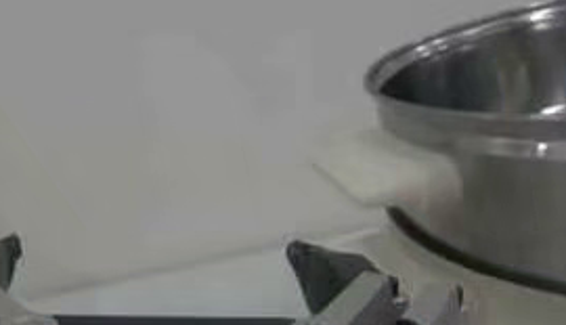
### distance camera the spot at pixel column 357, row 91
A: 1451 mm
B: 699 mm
B

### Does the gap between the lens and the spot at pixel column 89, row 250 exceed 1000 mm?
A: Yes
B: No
B

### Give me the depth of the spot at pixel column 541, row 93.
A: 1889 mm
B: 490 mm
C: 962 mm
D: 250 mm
B

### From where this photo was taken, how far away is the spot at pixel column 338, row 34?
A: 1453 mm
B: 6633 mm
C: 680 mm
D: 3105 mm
C

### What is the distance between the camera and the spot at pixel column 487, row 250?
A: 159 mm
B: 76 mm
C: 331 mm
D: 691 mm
C

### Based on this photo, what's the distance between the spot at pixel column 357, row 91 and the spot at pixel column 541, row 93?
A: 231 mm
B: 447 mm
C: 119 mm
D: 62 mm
A

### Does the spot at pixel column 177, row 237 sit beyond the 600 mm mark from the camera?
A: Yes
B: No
A

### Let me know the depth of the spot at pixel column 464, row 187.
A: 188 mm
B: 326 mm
B

